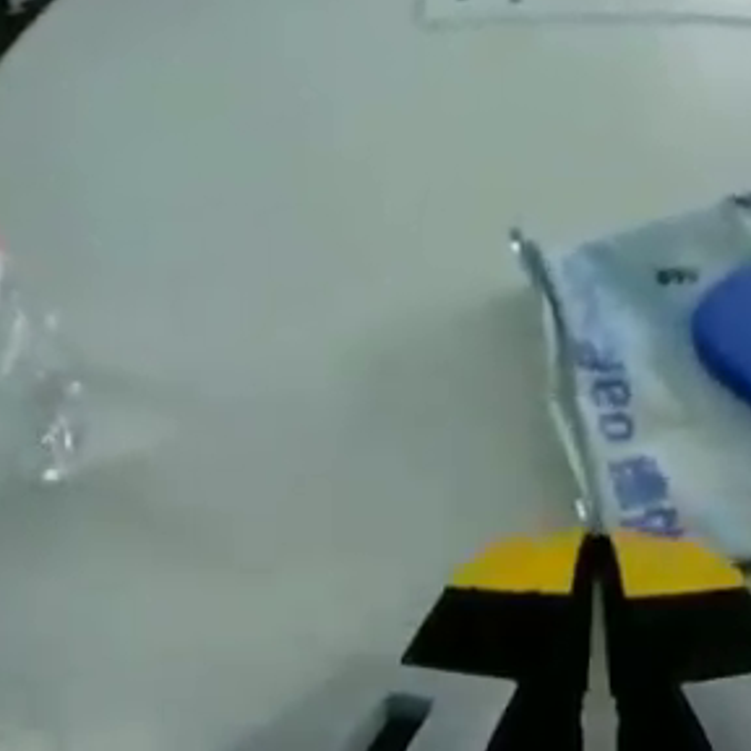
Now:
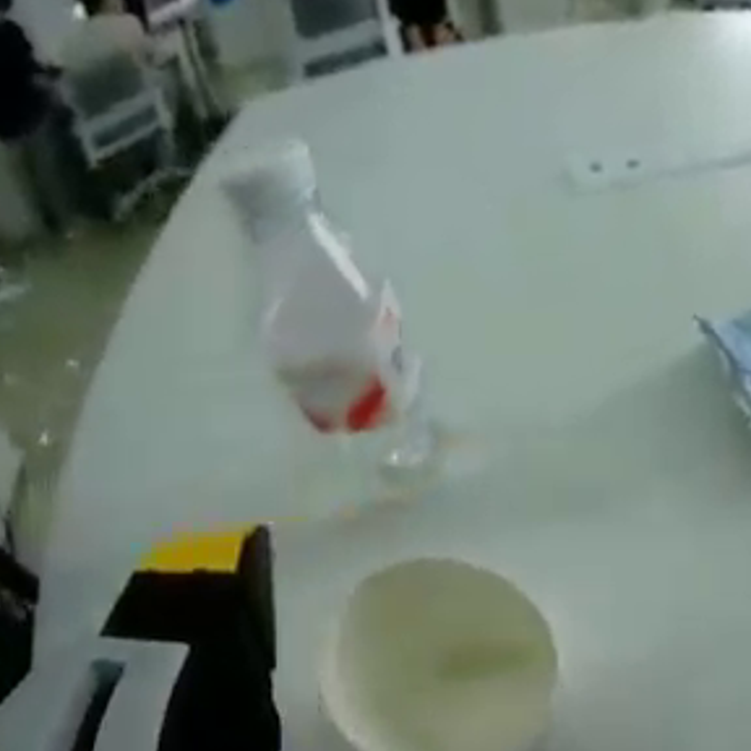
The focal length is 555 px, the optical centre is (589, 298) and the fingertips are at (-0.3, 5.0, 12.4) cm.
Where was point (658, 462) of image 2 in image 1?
[414, 487]
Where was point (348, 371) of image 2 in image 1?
out of view
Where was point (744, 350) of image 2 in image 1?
[595, 313]
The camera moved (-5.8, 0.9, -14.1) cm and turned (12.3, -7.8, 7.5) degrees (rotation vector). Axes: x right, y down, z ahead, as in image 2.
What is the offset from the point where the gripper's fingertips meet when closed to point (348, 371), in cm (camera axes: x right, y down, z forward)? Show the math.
Match in image 1: out of view, so can't triangulate
Depth ≈ 18.9 cm
Right of the camera ≈ -8.9 cm
Down from the camera ≈ 2.7 cm
From the fingertips = (right, down, depth) − fingertips = (-8.9, 2.7, 18.9) − (-0.3, 5.0, 12.4) = (-8.6, -2.3, 6.5) cm
Between the fingers? no
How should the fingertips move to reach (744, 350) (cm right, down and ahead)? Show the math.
Match in image 1: (595, 313)
Lens distortion: small
Without the rotation = (595, 313) rotated by (-12.3, 7.8, -7.5) degrees = (683, 429)
Parallax in y = 429 − 350 = 79 px
Pixels from centre = 429 − 298 = 131 px
Depth = (focal length × move down − pixels from centre × move ahead) / parallax = (555 × 0.9 − 131 × (-14.1)) / 79 = (499.5 − (-1847.1)) / 79 = 2346.6 / 79 = 29.7 cm
Right of the camera ≈ 8.6 cm
Down from the camera ≈ 2.9 cm
From the fingertips = (right, down, depth) − fingertips = (8.6, 2.9, 29.7) − (-0.3, 5.0, 12.4) = (8.9, -2.1, 17.3) cm
Between the fingers? no
